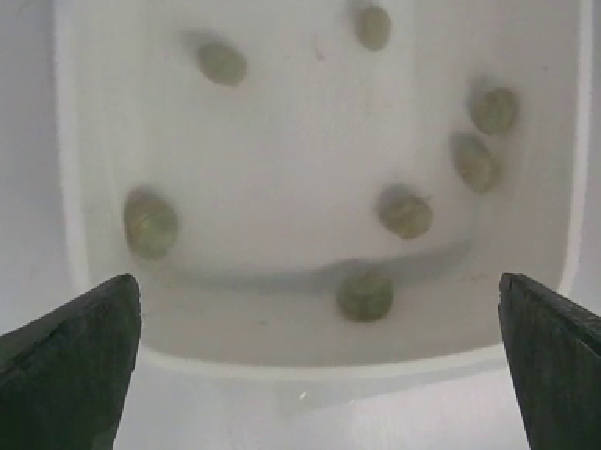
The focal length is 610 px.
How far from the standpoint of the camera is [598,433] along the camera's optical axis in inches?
3.69

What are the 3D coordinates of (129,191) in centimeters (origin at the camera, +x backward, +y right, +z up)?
(-38.3, -10.6, 2.1)

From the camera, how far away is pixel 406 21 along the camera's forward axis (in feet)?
1.283

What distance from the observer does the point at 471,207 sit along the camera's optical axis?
405 millimetres

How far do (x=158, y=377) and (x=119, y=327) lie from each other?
276 mm

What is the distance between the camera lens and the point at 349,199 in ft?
1.304

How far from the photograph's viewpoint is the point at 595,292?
42.3cm

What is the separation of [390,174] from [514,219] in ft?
0.282

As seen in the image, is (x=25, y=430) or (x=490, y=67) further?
(x=490, y=67)

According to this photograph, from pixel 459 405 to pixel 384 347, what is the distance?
0.348 feet

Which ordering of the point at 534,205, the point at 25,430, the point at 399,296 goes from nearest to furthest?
the point at 25,430 → the point at 534,205 → the point at 399,296

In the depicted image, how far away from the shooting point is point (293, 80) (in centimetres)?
38.7

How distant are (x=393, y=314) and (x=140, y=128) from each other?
19.7 cm

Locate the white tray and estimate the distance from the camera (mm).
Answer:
(526, 236), 375 mm

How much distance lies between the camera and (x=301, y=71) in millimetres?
387

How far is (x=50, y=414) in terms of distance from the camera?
0.104m

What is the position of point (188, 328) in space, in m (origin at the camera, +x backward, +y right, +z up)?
(-0.357, -0.065, -0.060)

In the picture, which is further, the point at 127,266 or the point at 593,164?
the point at 593,164
